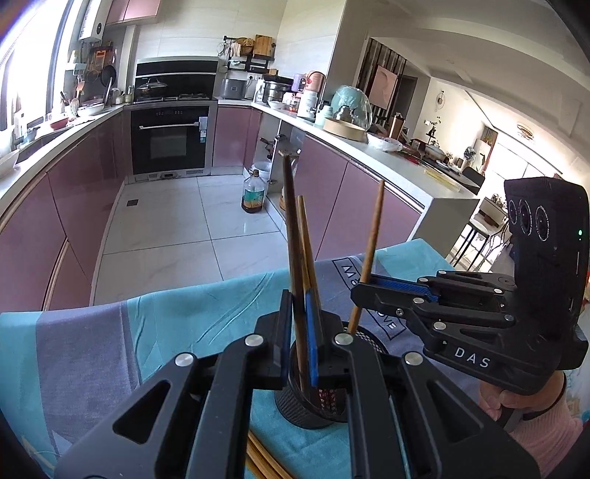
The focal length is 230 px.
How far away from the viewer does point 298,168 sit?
52.00 inches

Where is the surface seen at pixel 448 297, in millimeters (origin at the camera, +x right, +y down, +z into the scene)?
(115, 45, 139)

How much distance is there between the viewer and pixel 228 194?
1942mm

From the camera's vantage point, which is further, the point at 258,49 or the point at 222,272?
the point at 258,49

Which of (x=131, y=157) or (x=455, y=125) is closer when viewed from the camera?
(x=131, y=157)

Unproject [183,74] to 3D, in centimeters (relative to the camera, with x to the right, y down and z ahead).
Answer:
(-114.8, -164.3, 163.0)

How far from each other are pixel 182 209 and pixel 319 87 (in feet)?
4.614

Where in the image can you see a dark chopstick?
(293,251)

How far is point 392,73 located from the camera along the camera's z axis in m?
2.726

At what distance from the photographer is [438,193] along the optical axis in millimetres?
673

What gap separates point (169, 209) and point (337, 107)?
57.95 inches

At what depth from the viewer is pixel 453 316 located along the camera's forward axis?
0.100m

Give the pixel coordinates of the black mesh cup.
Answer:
(302, 412)

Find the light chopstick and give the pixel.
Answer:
[372,236]

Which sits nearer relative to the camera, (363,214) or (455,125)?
(363,214)

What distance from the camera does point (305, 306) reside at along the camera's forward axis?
11.2cm

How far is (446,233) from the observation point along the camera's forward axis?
84.5cm

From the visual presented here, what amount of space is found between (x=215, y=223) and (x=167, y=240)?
38.4 cm

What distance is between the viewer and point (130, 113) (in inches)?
53.06

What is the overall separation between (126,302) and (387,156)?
40.11 inches
